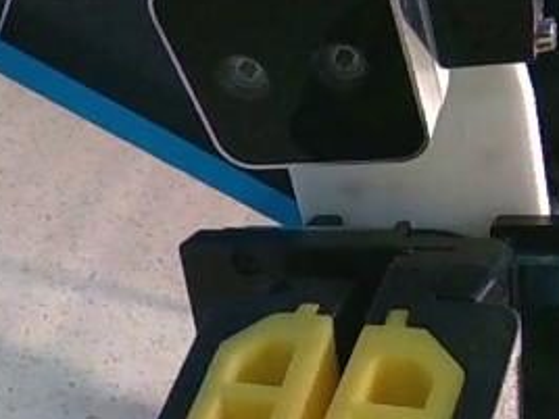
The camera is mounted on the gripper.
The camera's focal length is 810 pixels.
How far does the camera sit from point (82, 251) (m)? Approximately 0.518m.
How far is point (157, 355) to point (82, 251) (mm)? Close to 92mm.
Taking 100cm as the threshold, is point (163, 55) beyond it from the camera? nope
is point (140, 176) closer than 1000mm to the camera yep
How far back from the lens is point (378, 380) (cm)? Depth: 13.0cm.
